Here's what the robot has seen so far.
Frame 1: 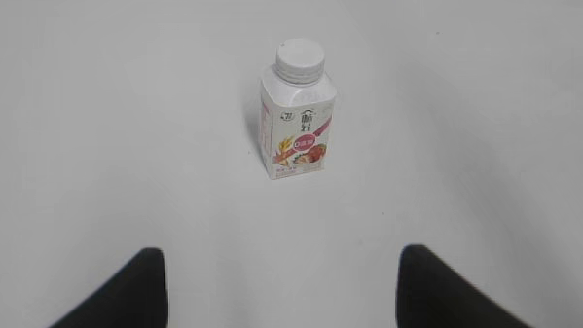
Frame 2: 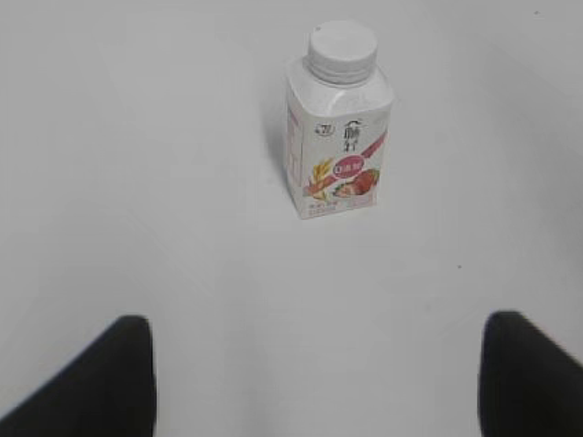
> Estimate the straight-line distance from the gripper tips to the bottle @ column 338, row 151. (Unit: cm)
I'd put it at 24.9cm.
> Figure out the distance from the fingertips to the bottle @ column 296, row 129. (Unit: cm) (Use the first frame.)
24.8cm from the fingertips.
